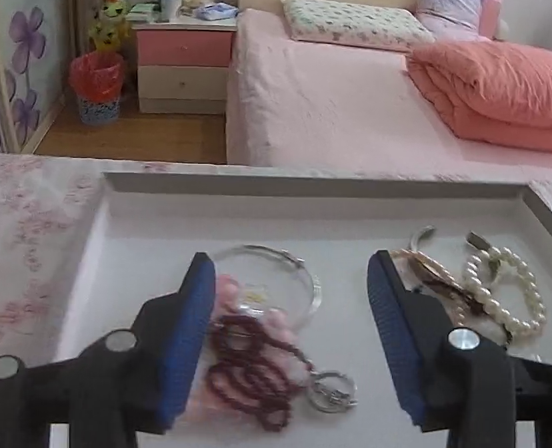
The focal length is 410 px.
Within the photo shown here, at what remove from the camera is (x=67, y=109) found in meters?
1.819

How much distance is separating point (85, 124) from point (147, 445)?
6.139 feet

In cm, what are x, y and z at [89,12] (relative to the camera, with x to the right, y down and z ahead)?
(-93.2, -99.5, 165.1)

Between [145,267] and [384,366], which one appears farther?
[145,267]

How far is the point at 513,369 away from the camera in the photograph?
0.072 m

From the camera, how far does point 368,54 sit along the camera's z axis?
4.995 feet

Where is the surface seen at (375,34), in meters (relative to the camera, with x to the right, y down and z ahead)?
(0.420, -0.791, 1.554)

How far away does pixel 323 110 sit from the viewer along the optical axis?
43.73 inches

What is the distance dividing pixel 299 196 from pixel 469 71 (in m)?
0.993

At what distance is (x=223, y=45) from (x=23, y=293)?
5.537 feet

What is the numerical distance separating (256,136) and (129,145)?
872 mm

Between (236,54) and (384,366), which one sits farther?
(236,54)

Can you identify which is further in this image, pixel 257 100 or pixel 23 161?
pixel 257 100

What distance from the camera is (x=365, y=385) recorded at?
0.194 m

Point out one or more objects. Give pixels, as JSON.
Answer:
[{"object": "small metal ring", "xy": [333, 392]}, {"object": "thin silver bangle", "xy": [295, 272]}, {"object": "dark red bead bracelet", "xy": [251, 372]}]

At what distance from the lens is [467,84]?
1.040m

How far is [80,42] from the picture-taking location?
183.8 cm

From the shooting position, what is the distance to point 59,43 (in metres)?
1.668
